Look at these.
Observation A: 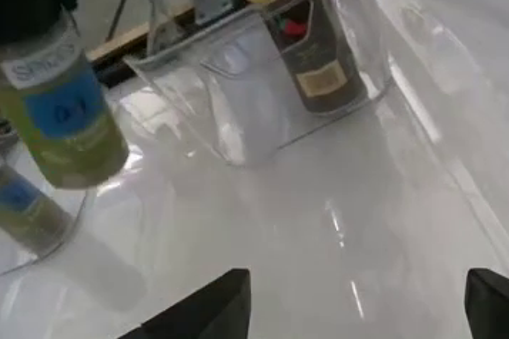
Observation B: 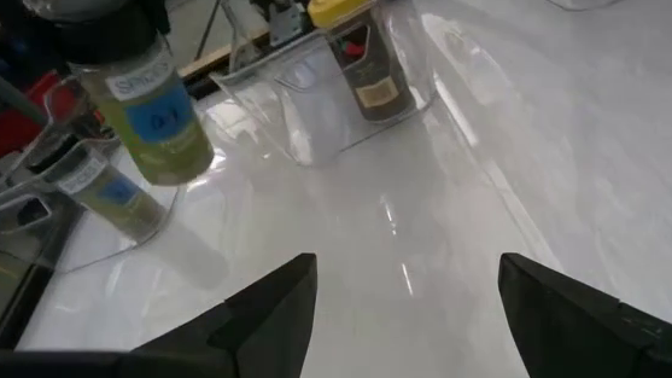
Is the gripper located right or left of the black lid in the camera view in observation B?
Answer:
right
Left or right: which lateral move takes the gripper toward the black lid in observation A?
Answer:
left
